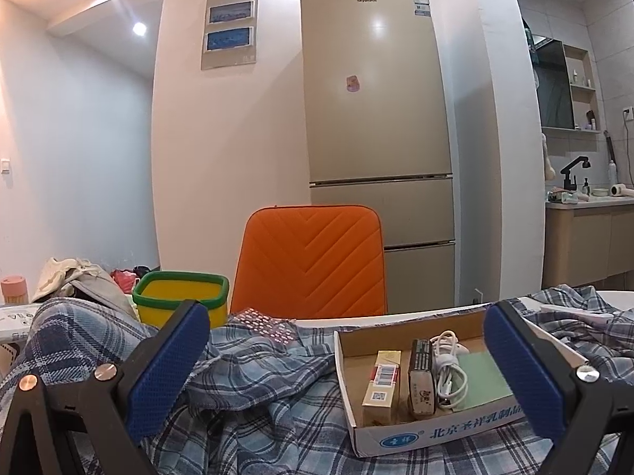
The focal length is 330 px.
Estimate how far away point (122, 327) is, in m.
0.168
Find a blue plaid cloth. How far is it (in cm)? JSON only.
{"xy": [252, 451], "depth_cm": 21.4}
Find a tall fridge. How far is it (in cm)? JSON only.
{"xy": [373, 80], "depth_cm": 109.7}
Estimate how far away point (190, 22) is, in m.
1.518
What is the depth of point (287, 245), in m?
0.739
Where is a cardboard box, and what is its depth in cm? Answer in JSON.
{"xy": [358, 348], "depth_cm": 38.0}
